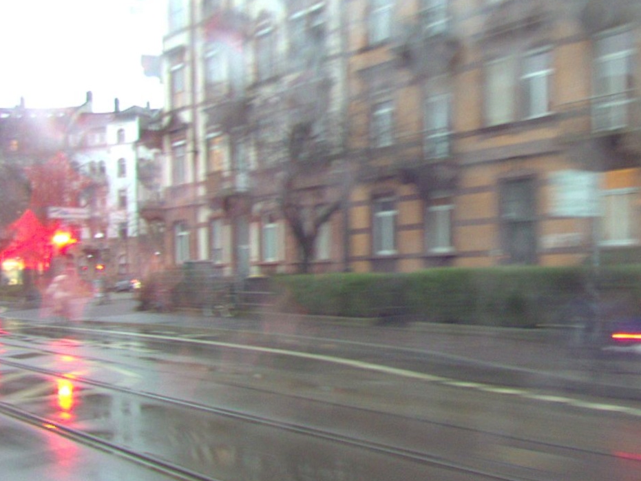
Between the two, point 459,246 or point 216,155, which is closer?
point 459,246

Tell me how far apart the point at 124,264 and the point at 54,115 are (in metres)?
34.7

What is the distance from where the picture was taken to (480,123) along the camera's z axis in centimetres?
2046

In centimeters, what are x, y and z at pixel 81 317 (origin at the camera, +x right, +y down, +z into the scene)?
(-796, 256, 2481)

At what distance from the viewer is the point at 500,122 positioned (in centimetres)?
1999

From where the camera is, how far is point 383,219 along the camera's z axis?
85.0ft

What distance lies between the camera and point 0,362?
12.4 m

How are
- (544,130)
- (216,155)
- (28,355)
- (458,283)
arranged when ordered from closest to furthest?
(28,355), (458,283), (544,130), (216,155)

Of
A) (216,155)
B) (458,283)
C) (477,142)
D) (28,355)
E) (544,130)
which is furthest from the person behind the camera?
(216,155)

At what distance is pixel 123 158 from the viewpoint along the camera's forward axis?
264ft

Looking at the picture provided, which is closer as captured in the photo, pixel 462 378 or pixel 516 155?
pixel 462 378

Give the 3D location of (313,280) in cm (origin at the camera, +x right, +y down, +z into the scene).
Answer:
(-14, 106, 1871)

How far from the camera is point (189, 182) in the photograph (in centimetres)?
3385

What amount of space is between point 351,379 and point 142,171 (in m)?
64.6

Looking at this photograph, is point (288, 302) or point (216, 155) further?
point (216, 155)

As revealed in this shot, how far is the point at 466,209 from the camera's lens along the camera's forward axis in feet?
68.8

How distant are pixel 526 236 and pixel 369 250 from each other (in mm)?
5800

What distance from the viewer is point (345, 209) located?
2532 centimetres

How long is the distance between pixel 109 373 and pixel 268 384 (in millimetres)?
19214

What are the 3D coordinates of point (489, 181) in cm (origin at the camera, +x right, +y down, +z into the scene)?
(510, -175, 2033)

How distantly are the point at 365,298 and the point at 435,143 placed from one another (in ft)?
26.0

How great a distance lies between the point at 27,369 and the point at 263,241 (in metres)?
18.8

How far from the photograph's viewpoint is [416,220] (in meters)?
22.6
